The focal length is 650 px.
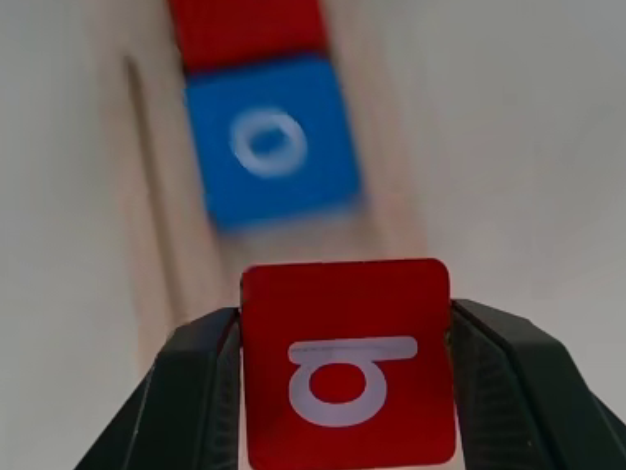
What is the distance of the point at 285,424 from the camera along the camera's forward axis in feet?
0.32

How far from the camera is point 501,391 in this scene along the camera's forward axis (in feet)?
0.24

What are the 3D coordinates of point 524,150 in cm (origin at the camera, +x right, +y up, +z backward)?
(4.9, 1.9, -15.1)

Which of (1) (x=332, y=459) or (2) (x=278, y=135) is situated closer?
(1) (x=332, y=459)

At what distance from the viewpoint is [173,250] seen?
145 millimetres

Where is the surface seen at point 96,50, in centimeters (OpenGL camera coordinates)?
(-5.0, 4.3, -15.1)

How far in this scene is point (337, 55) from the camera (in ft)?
0.49

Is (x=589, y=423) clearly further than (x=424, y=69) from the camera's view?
No

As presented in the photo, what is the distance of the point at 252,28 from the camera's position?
5.62 inches

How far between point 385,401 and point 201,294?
58mm

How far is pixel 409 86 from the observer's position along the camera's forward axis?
15.0cm

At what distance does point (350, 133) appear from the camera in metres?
0.14

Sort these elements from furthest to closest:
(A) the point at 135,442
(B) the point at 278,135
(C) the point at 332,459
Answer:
(B) the point at 278,135, (C) the point at 332,459, (A) the point at 135,442

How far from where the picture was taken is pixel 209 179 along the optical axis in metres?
0.14

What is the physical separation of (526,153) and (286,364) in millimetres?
84

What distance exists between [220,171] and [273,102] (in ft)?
0.06

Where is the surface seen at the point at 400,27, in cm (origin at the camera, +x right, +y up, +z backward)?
(2.0, 4.8, -15.2)

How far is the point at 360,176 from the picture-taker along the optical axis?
0.14 metres

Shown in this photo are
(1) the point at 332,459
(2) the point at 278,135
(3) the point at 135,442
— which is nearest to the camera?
(3) the point at 135,442

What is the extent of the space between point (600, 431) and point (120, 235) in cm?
11.1

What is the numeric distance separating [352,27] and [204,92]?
0.125 ft

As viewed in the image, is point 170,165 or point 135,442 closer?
point 135,442
